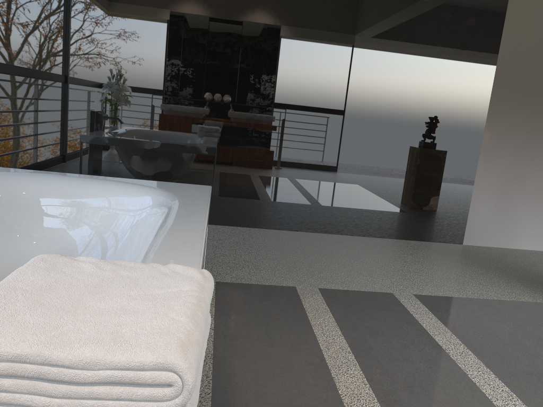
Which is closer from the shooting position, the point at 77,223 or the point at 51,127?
the point at 77,223

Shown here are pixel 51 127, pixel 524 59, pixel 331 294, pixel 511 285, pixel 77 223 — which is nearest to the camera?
pixel 77 223

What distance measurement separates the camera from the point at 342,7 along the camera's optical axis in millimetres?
3464

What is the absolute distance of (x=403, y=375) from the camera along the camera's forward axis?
5.76 feet

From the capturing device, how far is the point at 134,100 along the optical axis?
3438 millimetres

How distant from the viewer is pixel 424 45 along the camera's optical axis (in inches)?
141

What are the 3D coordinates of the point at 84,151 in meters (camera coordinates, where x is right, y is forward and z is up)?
(-1.38, 3.47, 0.35)

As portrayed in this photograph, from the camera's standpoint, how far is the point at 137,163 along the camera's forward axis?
3.53 meters

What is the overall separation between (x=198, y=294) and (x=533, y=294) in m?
2.77

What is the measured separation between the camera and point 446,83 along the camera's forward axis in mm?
3654

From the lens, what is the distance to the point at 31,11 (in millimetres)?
3257

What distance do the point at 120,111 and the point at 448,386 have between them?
2.79m

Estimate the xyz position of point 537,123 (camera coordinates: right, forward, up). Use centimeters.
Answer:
(214, 379, 61)

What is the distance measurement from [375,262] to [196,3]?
2.20 metres

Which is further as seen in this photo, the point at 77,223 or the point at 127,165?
the point at 127,165

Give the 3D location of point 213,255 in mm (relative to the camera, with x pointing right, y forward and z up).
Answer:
(-361, 2922, -354)

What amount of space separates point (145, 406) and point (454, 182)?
3684 mm

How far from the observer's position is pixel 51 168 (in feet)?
11.4

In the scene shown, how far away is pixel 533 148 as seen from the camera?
3.83m

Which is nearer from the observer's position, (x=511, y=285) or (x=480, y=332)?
(x=480, y=332)

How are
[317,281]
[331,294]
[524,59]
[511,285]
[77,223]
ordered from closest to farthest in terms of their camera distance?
1. [77,223]
2. [331,294]
3. [317,281]
4. [511,285]
5. [524,59]

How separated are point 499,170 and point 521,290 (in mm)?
1271

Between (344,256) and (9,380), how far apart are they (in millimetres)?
2806
